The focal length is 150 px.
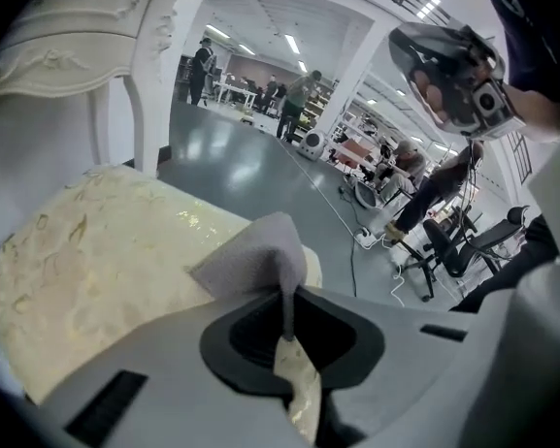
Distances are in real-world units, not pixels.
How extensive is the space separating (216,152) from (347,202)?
132.7cm

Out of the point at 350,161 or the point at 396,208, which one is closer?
the point at 396,208

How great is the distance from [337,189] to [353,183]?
390 millimetres

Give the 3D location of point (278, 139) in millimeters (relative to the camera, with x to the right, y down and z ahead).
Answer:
(-38, -1295, 2036)

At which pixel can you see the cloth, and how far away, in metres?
[254,254], 0.107 metres

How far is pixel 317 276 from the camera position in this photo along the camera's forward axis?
150 millimetres

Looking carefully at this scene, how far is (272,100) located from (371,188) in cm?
444.2

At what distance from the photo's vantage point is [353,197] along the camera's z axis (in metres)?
1.593

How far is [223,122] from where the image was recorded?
173.6cm

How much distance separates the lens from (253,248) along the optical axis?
0.106 meters

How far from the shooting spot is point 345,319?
62 mm

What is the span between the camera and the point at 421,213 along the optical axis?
3.742ft

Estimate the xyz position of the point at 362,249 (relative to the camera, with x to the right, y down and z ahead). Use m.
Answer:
(0.587, 0.189, 0.956)

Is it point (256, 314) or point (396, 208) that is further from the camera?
point (396, 208)

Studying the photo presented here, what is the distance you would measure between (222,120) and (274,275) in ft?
7.976

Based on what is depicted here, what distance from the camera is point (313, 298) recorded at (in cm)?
8.6

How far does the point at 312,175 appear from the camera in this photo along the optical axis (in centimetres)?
152.4

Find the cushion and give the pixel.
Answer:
[94,262]

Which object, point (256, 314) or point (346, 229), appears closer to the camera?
point (256, 314)
